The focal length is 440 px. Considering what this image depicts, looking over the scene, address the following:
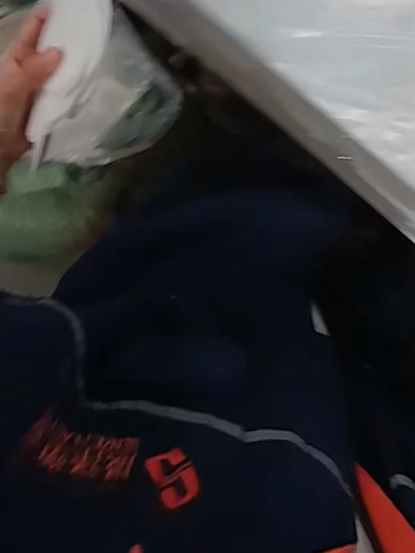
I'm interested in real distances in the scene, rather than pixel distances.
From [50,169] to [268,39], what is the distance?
39.3 centimetres

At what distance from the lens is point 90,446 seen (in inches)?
8.62

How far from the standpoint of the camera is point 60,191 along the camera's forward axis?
2.272ft

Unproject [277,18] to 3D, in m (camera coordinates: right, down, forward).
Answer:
(0.059, -0.220, 0.322)

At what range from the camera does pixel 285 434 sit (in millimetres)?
253

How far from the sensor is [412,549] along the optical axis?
9.85 inches

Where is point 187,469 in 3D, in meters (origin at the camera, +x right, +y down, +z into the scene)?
(-0.009, 0.077, 0.223)

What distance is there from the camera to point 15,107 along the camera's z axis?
1.067 feet

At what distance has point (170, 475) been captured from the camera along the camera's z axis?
0.715ft

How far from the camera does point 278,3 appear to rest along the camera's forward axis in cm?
31.9

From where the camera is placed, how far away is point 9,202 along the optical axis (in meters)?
0.704

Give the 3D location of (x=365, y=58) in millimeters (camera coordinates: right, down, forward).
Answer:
(136, -191, 339)

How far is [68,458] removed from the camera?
0.210 meters

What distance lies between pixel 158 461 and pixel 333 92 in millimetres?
299
